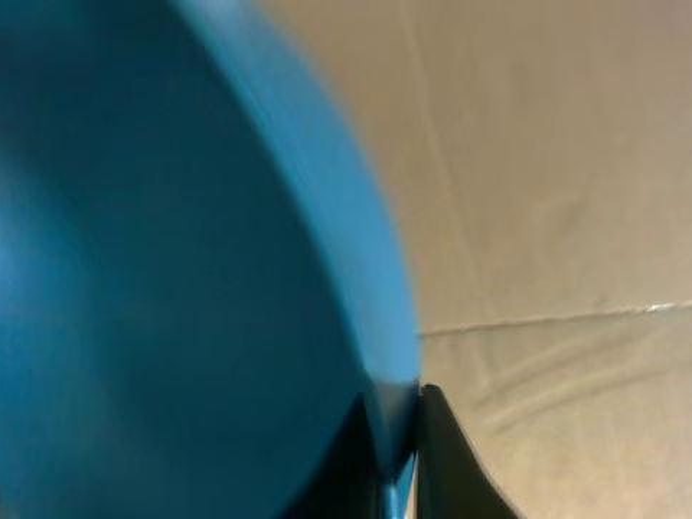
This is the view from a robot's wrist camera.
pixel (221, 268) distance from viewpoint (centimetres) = 13.1
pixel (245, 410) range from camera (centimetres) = 13.3
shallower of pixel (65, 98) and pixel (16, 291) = pixel (65, 98)
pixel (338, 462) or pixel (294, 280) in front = pixel (338, 462)
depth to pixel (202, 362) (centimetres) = 13.8
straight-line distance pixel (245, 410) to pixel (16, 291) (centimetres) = 8.7
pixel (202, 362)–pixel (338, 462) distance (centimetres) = 8.2
